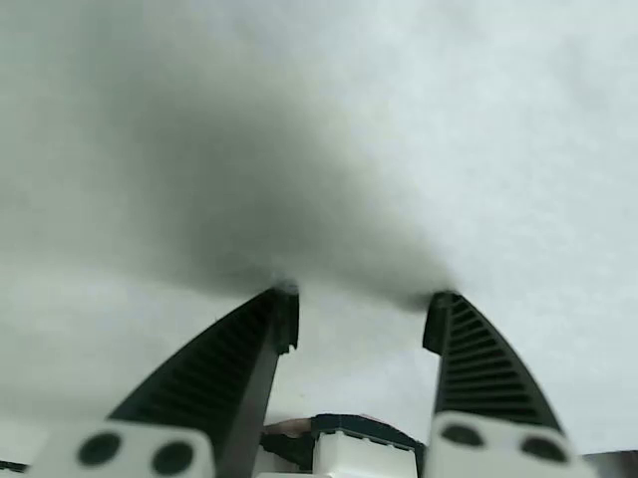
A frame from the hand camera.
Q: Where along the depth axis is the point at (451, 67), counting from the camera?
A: 82 mm
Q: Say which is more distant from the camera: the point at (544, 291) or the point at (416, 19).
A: the point at (544, 291)
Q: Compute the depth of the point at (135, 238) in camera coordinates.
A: 121 mm
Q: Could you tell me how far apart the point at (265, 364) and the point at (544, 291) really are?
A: 86 mm
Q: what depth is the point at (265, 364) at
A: 107 mm
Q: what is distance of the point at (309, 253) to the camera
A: 124 mm
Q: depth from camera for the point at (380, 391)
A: 202 mm
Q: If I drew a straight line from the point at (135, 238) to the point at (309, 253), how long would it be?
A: 47 mm
